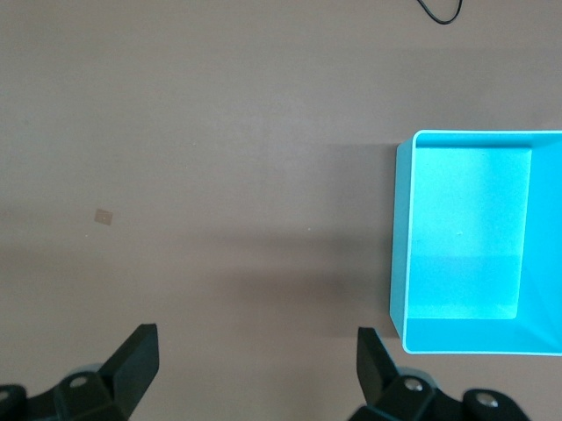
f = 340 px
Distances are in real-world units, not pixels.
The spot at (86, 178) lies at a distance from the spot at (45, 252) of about 152 mm.
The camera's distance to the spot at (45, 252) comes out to 589 mm.
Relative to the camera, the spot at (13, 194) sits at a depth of 579 mm.
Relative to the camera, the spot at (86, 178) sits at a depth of 573 mm.
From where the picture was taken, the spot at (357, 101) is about 551 mm away.
